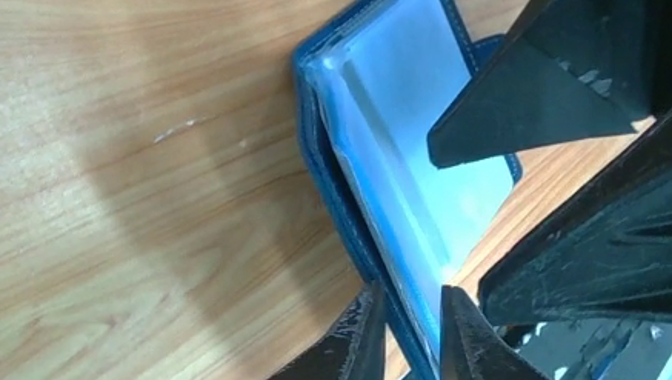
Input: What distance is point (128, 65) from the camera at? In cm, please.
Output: 17.5
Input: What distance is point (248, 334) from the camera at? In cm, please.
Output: 20.1
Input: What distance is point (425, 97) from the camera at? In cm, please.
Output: 23.2
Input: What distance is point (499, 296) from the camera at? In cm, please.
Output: 14.9
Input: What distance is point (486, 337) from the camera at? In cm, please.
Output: 10.6
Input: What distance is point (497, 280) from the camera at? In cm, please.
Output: 15.0
